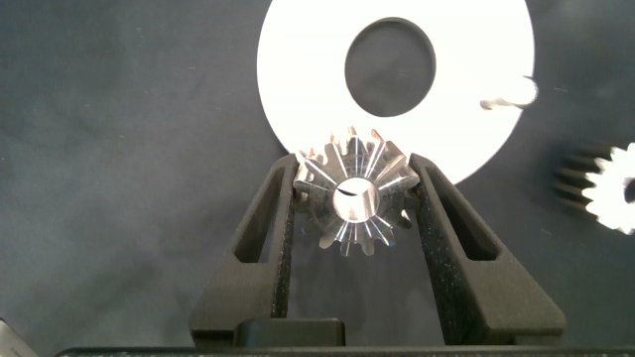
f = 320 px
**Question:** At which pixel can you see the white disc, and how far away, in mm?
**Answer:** (297,68), 167 mm

